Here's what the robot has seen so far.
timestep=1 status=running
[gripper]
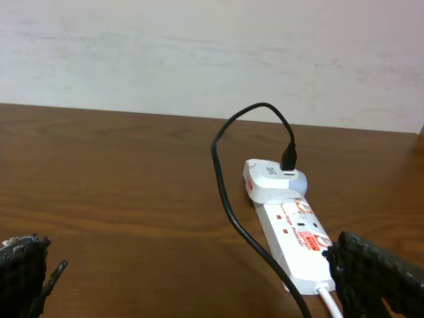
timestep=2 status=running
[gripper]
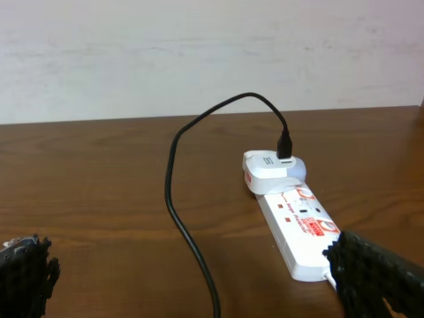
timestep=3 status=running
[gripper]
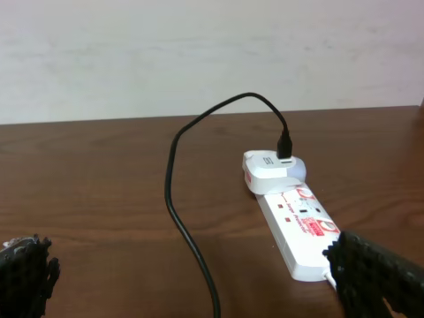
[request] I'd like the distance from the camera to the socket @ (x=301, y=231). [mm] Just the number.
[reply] 306
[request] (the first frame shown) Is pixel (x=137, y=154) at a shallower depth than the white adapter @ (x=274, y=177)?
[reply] no
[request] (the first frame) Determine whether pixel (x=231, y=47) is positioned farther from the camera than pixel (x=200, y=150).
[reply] yes
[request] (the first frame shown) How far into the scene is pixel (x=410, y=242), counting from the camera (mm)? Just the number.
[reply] 373
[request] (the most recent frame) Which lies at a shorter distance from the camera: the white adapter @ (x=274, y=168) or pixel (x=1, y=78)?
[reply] white adapter @ (x=274, y=168)
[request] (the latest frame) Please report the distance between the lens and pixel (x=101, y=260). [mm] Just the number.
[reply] 289
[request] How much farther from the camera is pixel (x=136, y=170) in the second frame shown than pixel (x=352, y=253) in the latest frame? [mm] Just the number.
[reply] 347
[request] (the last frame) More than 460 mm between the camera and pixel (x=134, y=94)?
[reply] yes
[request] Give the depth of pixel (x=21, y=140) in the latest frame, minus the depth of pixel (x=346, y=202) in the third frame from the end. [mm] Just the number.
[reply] 96
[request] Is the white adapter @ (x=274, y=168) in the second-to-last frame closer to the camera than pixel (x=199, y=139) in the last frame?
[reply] yes
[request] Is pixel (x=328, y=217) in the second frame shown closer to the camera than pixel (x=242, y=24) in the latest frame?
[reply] yes
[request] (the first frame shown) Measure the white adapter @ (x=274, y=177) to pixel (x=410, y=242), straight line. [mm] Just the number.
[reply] 185
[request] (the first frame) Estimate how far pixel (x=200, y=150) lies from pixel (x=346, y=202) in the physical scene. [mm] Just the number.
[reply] 230
